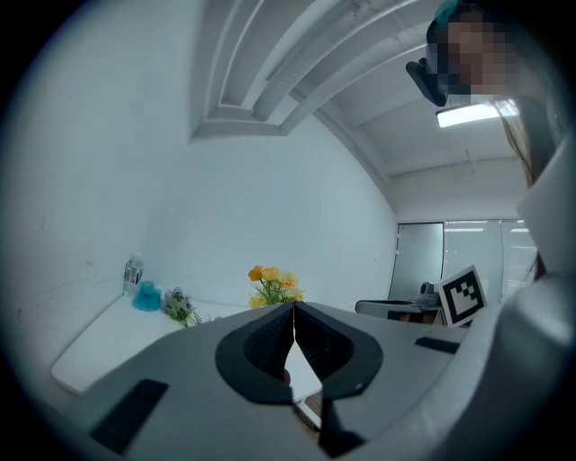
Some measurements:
<question>Tell me the distance between the camera and the spot at [396, 245]. (Unit: meters)</question>
<answer>2.37</answer>
<question>Figure out whether the spot at [396, 188] or the spot at [201, 122] is nearer the camera.</question>
<answer>spot at [201, 122]</answer>
<question>Can you tell how far the spot at [184, 243] is from the camera? (Unit: meters)</question>
<answer>0.59</answer>
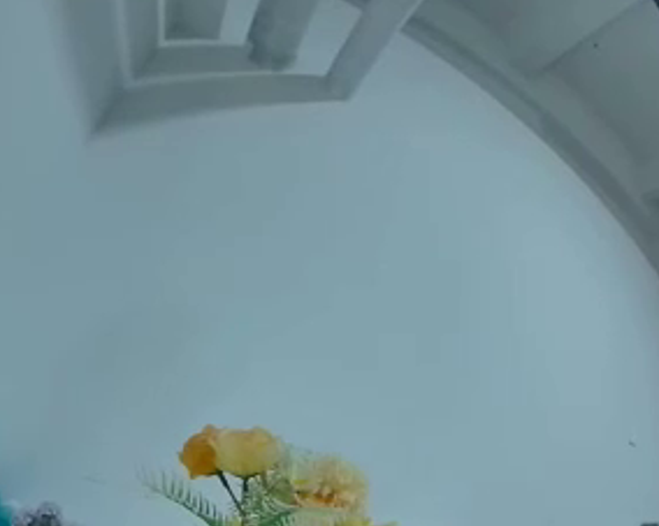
<question>Tell me the distance between the camera and the spot at [502, 251]. (Unit: meters)</question>
<answer>1.13</answer>
<question>Figure out whether the spot at [26, 149] or the spot at [133, 112] is nearer the camera.</question>
<answer>spot at [26, 149]</answer>
<question>Can you tell how far the spot at [571, 89] is from the camera? (Unit: meters)</question>
<answer>2.01</answer>
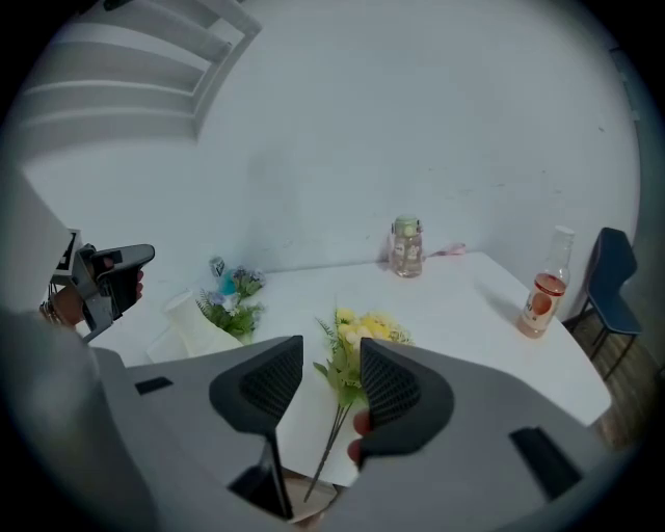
<question>Tell me the distance between the camera and the spot at [374, 239]. (Unit: meters)</question>
<answer>0.59</answer>
<question>Can you tell how far the spot at [424, 242] is from the camera? (Unit: meters)</question>
<answer>0.54</answer>
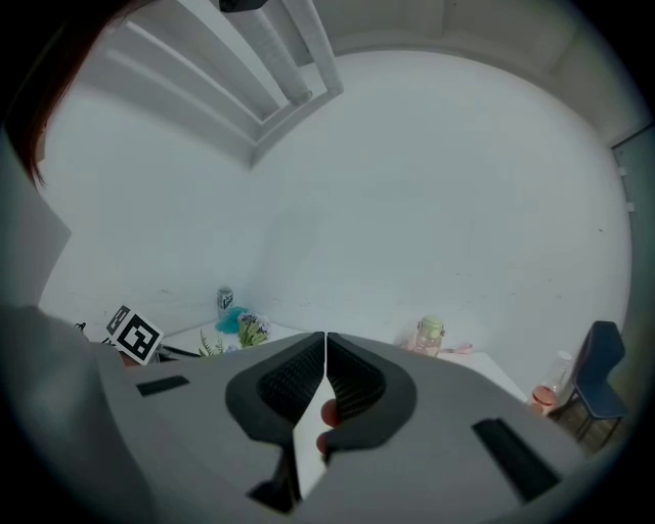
<question>Tell me the distance between the camera and the spot at [328, 226]. (Unit: meters)</question>
<answer>0.63</answer>
<question>Can you tell how far the spot at [345, 144] is from the camera? (Unit: meters)</question>
<answer>0.61</answer>
